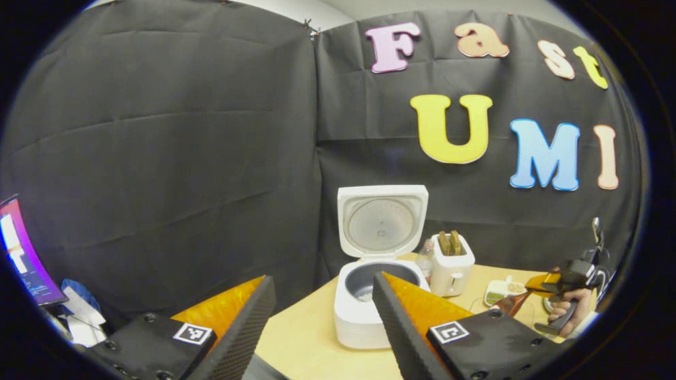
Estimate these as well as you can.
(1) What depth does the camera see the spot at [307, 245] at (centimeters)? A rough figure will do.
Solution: 116 centimeters or so.
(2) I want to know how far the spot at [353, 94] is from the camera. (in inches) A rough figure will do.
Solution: It's 41 inches away.
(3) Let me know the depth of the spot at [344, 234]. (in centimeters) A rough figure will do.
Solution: It's roughly 63 centimeters from the lens.
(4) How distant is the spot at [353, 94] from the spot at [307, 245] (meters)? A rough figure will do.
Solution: Around 0.96 meters, point to point.
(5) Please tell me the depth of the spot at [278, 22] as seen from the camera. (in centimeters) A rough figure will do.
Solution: It's about 86 centimeters away.
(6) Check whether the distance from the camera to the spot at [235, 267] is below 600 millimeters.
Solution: No
